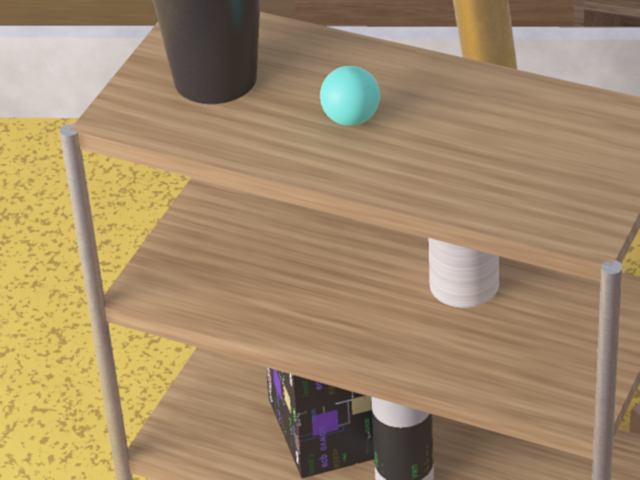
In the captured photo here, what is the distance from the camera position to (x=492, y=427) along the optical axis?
1542 millimetres

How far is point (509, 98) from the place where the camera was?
1.531 m

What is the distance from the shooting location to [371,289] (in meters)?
1.634

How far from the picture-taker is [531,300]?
63.66 inches

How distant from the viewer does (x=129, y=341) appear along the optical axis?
2097 mm

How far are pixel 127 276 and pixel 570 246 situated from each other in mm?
384

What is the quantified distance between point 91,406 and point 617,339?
28.48 inches

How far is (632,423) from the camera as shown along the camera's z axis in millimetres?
1948

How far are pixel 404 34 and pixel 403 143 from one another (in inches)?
30.41

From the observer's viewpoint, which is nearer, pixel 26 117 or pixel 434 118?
pixel 434 118

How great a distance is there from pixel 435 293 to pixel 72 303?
23.92 inches

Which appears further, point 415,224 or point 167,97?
point 167,97

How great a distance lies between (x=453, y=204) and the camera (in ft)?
4.763

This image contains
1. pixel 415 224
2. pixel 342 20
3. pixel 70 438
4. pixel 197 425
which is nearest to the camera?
pixel 415 224

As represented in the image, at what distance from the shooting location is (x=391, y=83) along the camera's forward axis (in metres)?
1.550

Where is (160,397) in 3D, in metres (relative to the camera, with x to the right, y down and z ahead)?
(-0.144, 0.142, 2.041)

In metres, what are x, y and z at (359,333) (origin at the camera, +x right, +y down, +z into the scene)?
(0.028, 0.066, 1.601)

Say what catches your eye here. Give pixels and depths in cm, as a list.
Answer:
- ball (350, 95): 149.0 cm
